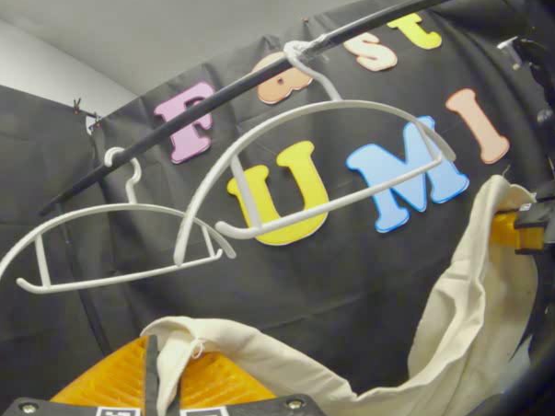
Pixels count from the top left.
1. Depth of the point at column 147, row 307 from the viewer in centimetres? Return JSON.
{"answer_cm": 90}
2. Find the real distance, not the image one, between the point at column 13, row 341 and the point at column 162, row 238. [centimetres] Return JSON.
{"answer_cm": 63}
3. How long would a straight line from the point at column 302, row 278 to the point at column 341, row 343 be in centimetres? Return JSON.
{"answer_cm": 28}
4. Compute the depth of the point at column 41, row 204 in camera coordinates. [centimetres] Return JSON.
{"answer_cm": 76}
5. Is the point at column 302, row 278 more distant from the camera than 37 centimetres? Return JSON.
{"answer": true}
